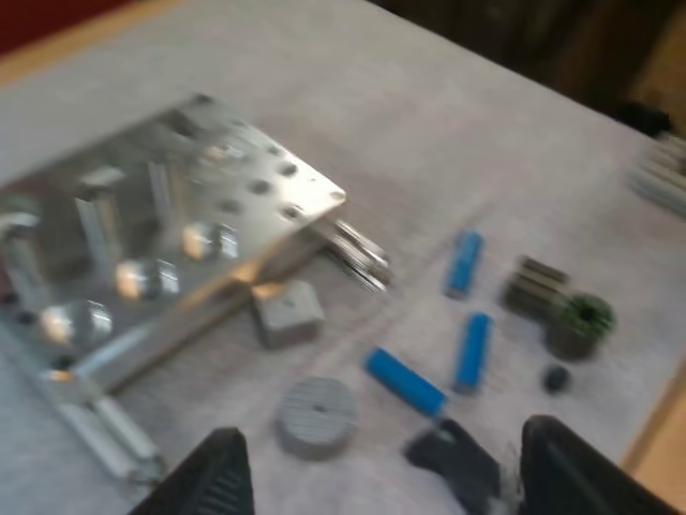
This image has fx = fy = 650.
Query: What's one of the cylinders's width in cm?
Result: 2.1 cm or so.
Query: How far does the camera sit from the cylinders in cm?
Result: That's 45.3 cm.
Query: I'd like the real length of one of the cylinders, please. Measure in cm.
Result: Roughly 6.3 cm at its longest.
